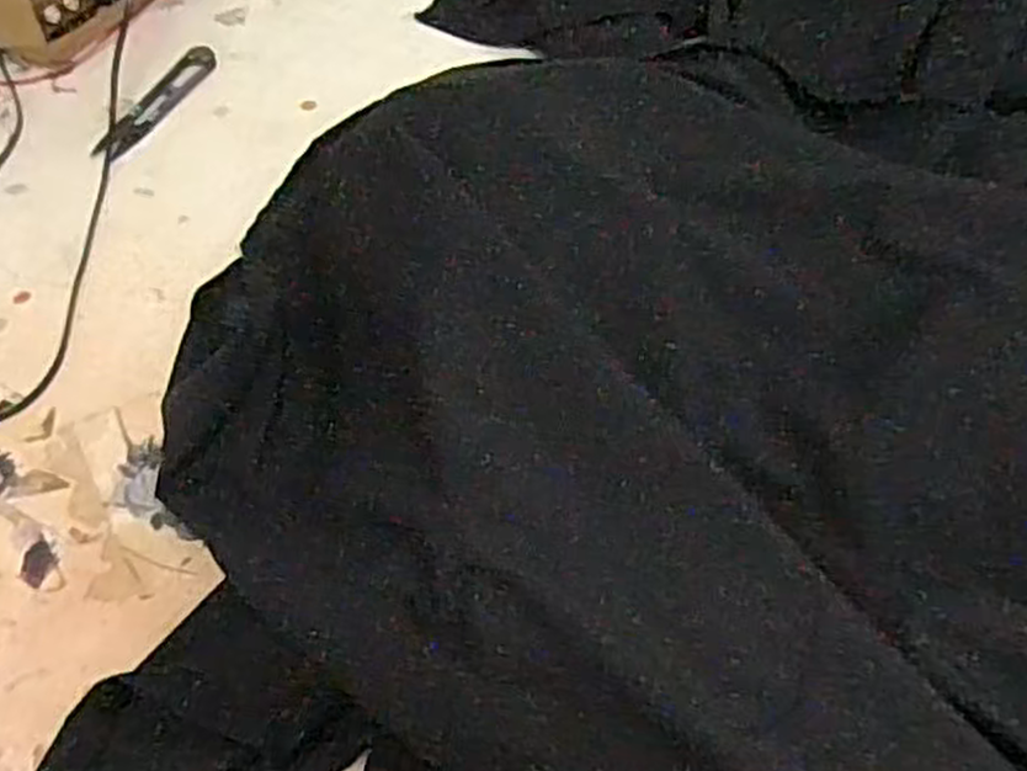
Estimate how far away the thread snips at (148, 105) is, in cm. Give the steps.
Edges: (98, 155), (208, 46)
Real span ≈ 10.3 cm
Span in the image = sqrt((208 - 98)^2 + (155 - 46)^2) = 155 px
Focal length ≈ 950 px
Depth = focal length * real span / span in the image = 950 * 10.3 / 155 = 63.1 cm
